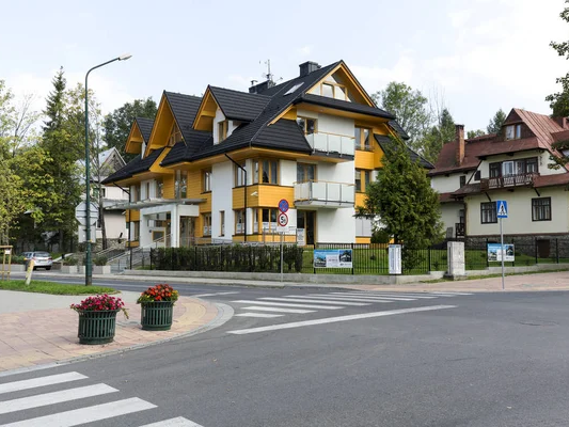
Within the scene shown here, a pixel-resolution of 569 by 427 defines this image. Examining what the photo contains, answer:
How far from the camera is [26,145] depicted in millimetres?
47908

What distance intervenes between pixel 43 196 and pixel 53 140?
232 inches

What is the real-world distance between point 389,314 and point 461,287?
9.05 m

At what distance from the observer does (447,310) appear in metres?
13.3

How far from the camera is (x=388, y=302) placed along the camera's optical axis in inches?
598

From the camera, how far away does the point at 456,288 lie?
20069 mm

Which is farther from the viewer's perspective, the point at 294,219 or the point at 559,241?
the point at 559,241

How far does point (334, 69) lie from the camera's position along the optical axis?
35.6 m

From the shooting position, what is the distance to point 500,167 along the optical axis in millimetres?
45800

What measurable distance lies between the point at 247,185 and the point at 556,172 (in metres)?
24.9

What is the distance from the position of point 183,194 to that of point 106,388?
34.2 metres

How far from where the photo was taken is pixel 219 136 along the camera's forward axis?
3635cm

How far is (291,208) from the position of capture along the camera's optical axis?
33.6m

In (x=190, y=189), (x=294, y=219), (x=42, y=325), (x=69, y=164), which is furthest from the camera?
(x=69, y=164)

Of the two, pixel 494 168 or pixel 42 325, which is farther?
pixel 494 168

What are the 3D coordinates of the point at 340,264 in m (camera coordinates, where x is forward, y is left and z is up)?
(23.50, -2.36, -2.15)

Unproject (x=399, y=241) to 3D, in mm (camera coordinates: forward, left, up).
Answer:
(23102, -4822, -1182)

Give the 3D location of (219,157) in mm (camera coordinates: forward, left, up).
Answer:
(34818, 4071, 3508)

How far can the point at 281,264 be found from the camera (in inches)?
930

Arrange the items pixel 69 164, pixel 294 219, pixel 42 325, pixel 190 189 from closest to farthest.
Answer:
pixel 42 325 → pixel 294 219 → pixel 190 189 → pixel 69 164

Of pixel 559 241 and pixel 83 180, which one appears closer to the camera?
pixel 559 241

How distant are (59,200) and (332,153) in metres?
31.3

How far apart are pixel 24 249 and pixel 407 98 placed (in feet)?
154
